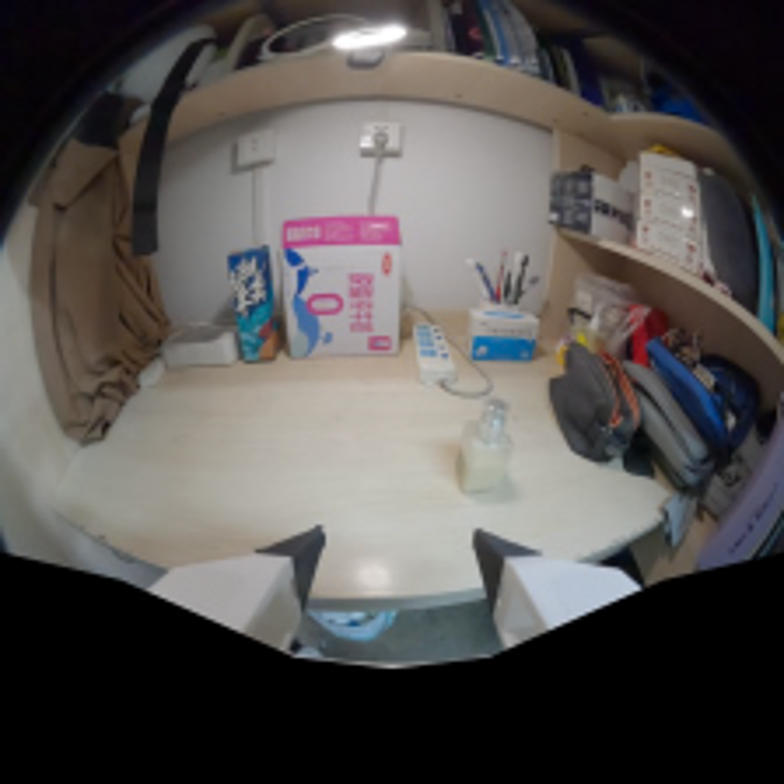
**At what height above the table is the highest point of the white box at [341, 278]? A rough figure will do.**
26 cm

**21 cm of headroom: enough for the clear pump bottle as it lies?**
yes

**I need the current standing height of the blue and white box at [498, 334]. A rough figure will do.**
10 cm

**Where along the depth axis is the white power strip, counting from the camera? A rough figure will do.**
54 cm

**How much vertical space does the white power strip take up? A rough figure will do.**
4 cm

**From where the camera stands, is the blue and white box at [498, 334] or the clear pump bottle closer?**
the clear pump bottle

